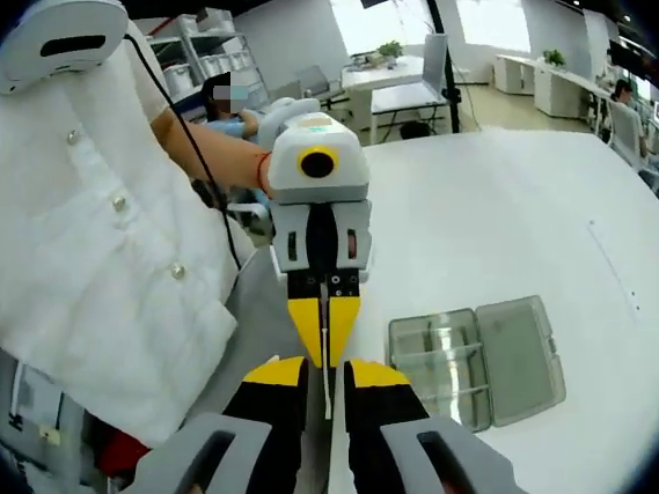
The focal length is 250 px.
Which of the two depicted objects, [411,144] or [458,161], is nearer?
[458,161]

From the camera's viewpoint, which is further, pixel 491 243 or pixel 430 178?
pixel 430 178

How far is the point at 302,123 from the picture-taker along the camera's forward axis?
0.525 feet

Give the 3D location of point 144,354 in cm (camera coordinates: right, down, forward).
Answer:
(-14.7, 8.5, 13.9)

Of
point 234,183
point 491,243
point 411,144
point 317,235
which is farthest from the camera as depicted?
point 411,144

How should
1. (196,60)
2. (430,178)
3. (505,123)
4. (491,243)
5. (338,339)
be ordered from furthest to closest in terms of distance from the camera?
1. (505,123)
2. (196,60)
3. (430,178)
4. (491,243)
5. (338,339)

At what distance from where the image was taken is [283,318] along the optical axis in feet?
1.032

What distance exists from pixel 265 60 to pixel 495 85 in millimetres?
4059

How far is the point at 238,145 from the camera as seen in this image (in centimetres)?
28.2

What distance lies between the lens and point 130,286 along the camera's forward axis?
14.2 centimetres

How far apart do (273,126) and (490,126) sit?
2.955 metres

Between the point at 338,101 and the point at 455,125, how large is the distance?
3.733 meters

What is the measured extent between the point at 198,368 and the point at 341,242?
17.7cm

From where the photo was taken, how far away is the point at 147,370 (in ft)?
0.455

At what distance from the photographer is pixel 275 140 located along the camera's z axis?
0.566 feet

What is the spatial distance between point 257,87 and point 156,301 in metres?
3.344

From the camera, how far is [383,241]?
0.455 metres

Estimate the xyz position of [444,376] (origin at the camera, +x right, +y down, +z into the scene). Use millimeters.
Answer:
(150, 168, 262)

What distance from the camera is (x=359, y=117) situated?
272.3 cm

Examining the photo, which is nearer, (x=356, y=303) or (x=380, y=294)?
(x=356, y=303)

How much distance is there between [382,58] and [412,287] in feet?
10.038

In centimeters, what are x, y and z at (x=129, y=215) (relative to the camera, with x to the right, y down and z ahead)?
(-16.7, -2.7, 15.3)

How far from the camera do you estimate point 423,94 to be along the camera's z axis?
0.719 m
